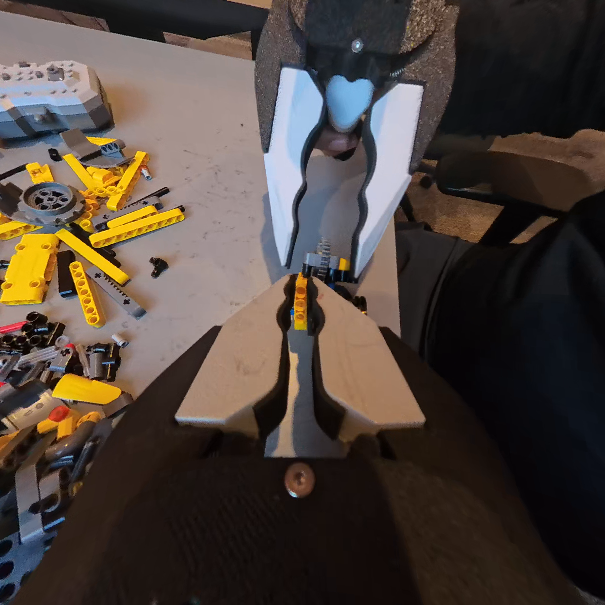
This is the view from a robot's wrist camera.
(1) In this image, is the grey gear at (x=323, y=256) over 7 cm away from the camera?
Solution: yes
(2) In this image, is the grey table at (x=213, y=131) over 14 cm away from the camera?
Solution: yes
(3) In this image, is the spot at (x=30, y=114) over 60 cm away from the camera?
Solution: no
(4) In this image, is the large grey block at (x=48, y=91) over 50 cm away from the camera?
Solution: no
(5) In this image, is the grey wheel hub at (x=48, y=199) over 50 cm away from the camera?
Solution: no
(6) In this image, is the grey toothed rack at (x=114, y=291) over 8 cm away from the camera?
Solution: yes
